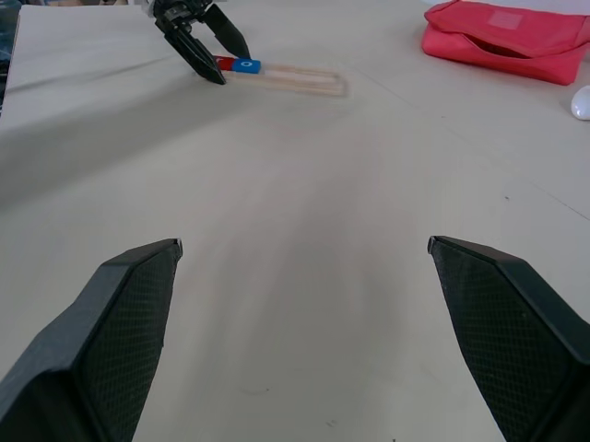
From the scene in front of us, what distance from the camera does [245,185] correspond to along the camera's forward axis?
28.8 centimetres

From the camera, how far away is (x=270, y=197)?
0.276 m

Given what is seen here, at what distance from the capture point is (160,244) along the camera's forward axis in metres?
0.097

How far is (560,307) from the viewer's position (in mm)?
62

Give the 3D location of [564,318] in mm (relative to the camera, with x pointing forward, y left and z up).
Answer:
(60, -46, -16)

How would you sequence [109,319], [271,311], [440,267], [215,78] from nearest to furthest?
[109,319], [440,267], [271,311], [215,78]

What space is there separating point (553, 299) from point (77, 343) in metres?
0.080

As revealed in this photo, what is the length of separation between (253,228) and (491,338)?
187 mm

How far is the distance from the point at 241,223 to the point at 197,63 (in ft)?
0.820

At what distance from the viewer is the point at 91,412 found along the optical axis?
57 mm

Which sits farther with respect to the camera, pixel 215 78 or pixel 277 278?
pixel 215 78

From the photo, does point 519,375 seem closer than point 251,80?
Yes

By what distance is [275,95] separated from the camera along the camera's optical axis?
416 millimetres

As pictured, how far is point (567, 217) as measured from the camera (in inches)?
10.82

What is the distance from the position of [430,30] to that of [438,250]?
0.559m

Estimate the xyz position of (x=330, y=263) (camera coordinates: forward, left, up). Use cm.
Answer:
(22.5, -2.5, -2.6)

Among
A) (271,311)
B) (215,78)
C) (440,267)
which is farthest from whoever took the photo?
(215,78)

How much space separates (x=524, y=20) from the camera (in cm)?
53.9

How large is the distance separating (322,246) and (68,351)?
189 mm

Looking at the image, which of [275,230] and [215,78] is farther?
[215,78]

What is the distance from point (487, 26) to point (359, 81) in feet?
0.781

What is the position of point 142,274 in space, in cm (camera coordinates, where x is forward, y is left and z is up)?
(7.5, 3.1, -1.1)

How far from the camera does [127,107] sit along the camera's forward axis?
382 mm
